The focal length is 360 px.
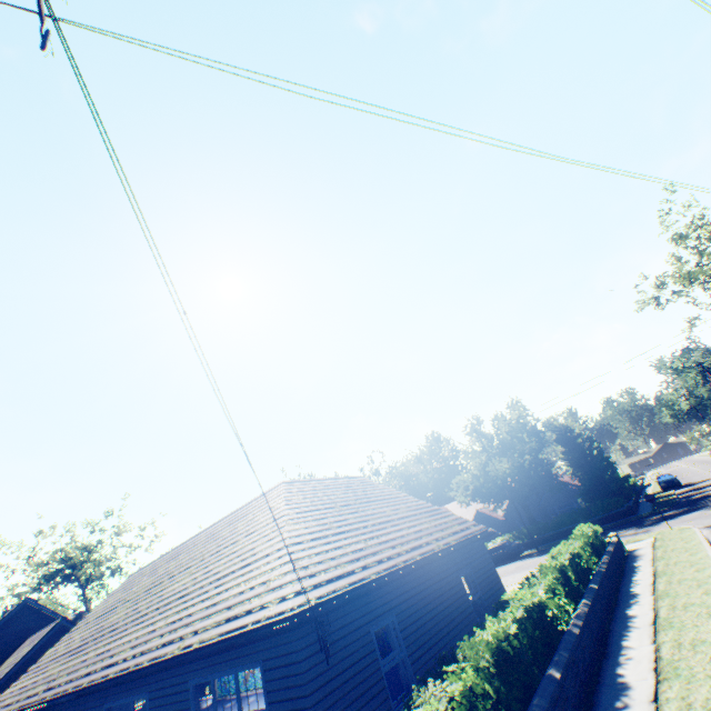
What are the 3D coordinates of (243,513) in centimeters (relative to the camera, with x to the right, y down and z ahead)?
(-478, 678, 1523)

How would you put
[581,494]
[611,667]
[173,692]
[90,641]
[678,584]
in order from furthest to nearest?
[581,494]
[90,641]
[678,584]
[173,692]
[611,667]

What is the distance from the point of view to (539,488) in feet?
117

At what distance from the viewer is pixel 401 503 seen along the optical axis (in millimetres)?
15688

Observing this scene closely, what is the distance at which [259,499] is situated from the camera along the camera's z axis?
1544 centimetres

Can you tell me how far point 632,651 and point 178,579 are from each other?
14.6m

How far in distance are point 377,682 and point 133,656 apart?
775 centimetres

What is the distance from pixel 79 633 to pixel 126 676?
12.1m

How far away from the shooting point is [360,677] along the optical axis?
7.34 m

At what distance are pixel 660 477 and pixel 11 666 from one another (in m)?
61.9

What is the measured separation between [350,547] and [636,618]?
8.52 m

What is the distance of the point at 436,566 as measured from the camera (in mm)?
11273

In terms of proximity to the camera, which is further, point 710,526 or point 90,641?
point 710,526

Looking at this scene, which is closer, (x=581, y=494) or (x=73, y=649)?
(x=73, y=649)

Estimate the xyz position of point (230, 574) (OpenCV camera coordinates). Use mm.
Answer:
(-3675, 6452, 10453)

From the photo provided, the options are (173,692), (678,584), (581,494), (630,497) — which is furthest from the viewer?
(581,494)

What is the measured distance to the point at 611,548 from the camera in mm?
17016

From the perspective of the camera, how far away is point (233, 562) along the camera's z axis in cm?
1112

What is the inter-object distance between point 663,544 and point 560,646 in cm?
1373

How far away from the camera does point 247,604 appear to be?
8203mm

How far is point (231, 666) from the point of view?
25.4 ft

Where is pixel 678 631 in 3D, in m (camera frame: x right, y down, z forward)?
(7.82, 6.69, 8.62)

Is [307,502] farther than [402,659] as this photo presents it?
Yes
